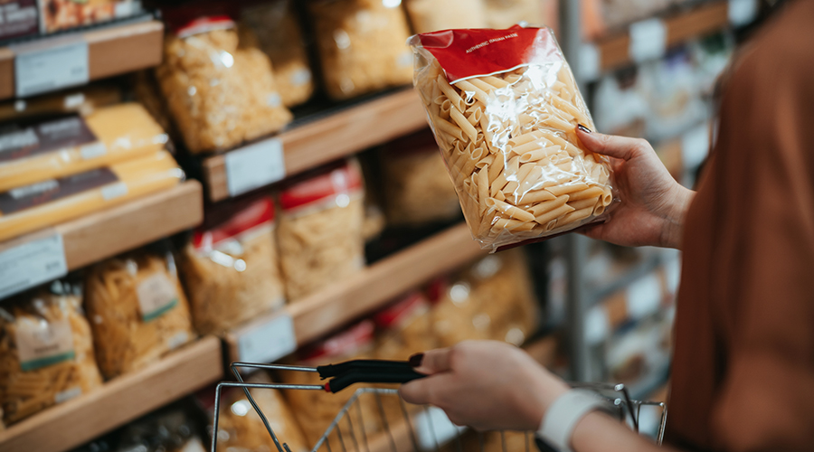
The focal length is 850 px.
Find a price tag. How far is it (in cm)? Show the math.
Position in the image: (50, 65)
Opposite edges: (14, 74), (87, 56)
Span in the image = √((87 - 14)² + (74 - 56)²) = 75 px
True span ≈ 9.0 cm
Depth = focal length · true span / span in the image = 850 · 9.0 / 75 = 102.0 cm
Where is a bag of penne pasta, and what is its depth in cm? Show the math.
Position in the image: (511, 133)
Opposite edges: (459, 30), (560, 232)
Span in the image = √((560 - 459)² + (232 - 30)²) = 226 px
True span ≈ 23.0 cm
Depth = focal length · true span / span in the image = 850 · 23.0 / 226 = 86.5 cm
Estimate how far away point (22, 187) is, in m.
1.057
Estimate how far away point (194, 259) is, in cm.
120.2
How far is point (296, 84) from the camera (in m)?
1.301
